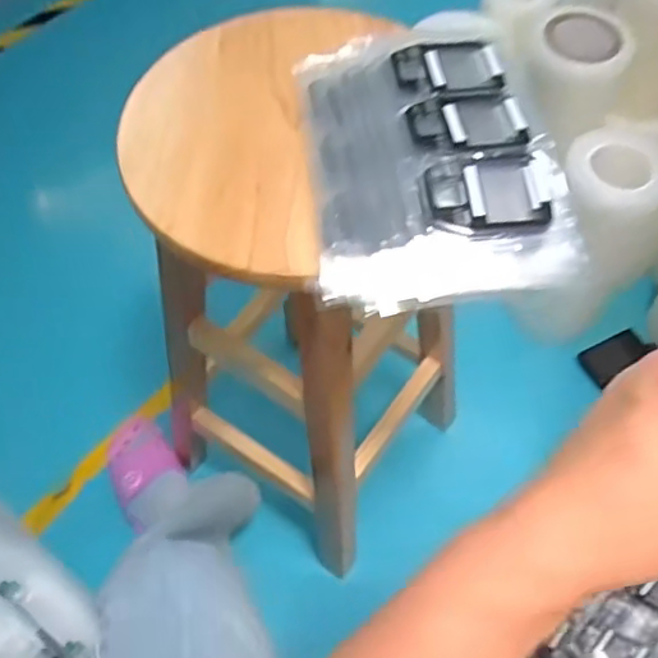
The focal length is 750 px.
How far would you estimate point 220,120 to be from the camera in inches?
23.17

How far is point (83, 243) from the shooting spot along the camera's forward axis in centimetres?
178.9

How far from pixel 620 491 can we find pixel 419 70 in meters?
0.368

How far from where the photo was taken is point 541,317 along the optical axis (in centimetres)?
113.8

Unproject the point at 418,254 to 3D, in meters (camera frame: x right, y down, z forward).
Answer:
(0.057, -0.047, 0.478)

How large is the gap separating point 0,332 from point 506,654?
1.639m

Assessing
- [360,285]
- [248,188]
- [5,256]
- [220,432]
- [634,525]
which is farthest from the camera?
[5,256]

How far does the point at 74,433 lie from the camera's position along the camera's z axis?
1760 mm

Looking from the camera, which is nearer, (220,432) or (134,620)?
(134,620)

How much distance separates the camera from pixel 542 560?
257mm

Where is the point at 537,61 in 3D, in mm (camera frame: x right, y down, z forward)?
(271, -347, 973)

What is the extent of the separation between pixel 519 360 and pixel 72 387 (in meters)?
1.095

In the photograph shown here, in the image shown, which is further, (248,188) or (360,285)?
(248,188)

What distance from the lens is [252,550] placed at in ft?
3.318

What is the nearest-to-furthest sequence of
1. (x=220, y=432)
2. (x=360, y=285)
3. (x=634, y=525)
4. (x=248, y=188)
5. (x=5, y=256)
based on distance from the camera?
(x=634, y=525)
(x=360, y=285)
(x=248, y=188)
(x=220, y=432)
(x=5, y=256)

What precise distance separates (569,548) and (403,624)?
2.53 inches

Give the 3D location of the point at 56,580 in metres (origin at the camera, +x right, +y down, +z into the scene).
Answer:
(-0.212, 0.196, 0.582)

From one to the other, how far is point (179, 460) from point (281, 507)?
0.154 m

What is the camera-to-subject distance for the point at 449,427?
109.3cm

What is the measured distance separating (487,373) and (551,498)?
887mm

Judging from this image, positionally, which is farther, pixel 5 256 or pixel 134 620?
pixel 5 256

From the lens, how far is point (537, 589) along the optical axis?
0.256 m

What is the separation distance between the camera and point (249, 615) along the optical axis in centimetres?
54.3
